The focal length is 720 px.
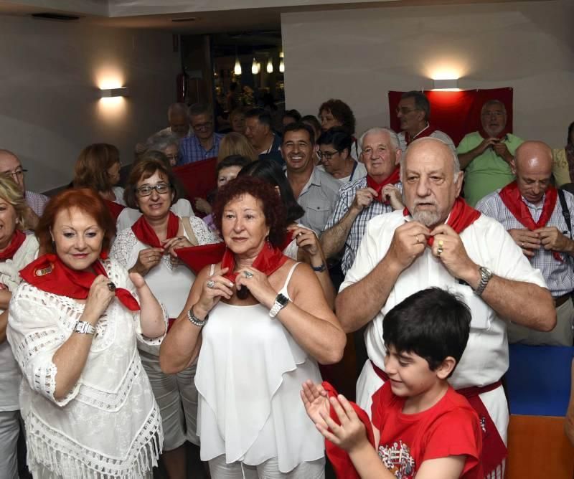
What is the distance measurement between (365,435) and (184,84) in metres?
12.4

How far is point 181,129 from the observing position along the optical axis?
7.51 metres

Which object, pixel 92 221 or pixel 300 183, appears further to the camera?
pixel 300 183

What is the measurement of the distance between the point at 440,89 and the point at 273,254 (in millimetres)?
7005

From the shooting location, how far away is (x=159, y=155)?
411 centimetres

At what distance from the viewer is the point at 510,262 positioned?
2.64m

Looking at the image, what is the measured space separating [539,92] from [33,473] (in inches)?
320

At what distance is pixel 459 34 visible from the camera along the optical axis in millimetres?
9250

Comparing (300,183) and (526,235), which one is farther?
(300,183)

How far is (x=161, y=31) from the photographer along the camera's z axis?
41.1ft

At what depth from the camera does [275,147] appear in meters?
6.31

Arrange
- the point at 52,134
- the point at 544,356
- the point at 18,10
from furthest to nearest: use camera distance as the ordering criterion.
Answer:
the point at 52,134, the point at 18,10, the point at 544,356

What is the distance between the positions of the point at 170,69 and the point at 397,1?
5.77 meters

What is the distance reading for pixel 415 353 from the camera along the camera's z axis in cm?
206

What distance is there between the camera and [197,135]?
6.84 metres

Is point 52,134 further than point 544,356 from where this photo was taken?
Yes

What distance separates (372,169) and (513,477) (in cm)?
183

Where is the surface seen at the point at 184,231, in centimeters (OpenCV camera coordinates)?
(-53, -4, 372)

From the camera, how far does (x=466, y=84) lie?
30.6 ft

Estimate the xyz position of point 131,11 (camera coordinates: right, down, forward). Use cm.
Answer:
(-192, -282, 891)

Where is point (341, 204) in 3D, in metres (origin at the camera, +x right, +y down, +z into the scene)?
(0.32, -0.21, 4.29)

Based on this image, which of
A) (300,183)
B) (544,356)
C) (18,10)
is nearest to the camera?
(544,356)

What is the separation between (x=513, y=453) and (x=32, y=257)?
90.5 inches
